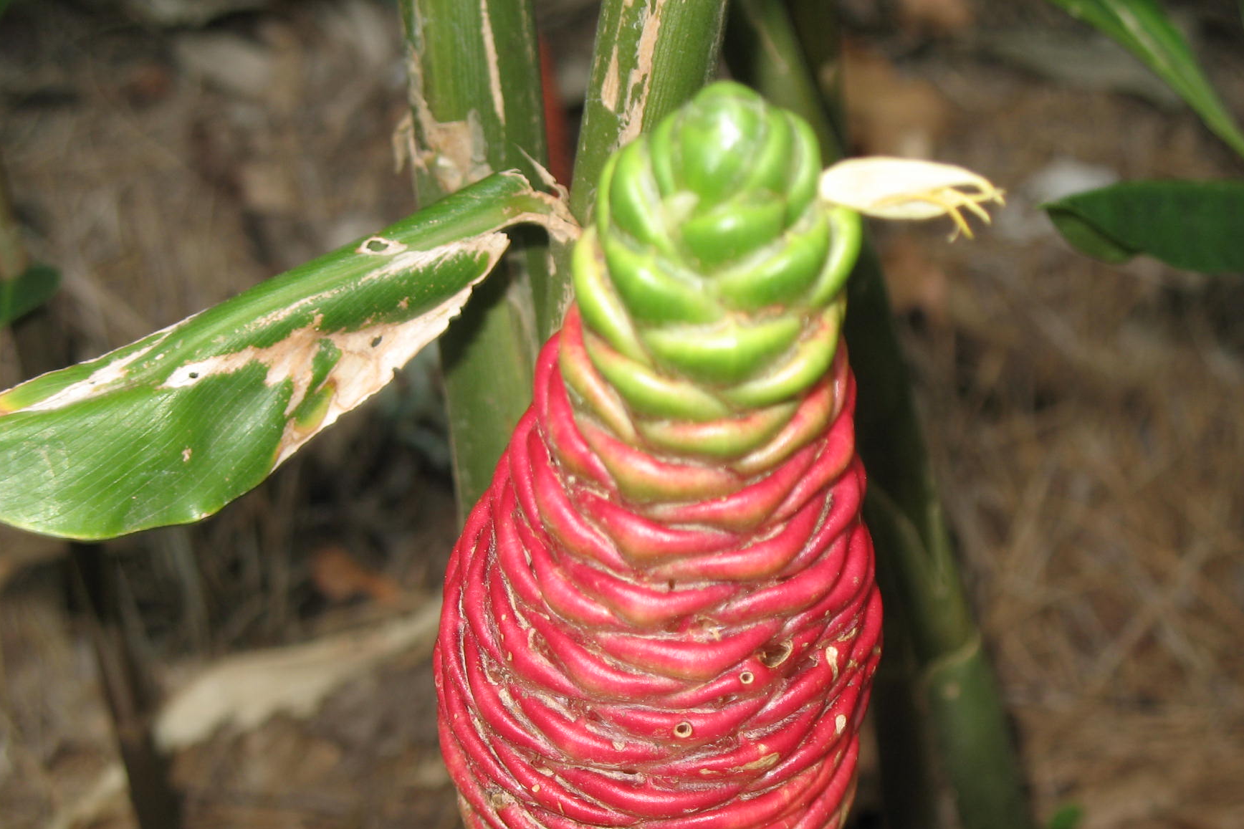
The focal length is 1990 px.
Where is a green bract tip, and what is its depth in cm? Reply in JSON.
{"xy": [719, 256], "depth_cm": 23.0}
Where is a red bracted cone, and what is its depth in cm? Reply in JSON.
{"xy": [676, 549], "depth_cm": 25.2}
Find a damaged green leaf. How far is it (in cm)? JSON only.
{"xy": [227, 377], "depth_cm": 29.8}
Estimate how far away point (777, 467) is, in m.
0.25
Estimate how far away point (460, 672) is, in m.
0.28
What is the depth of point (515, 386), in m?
0.33
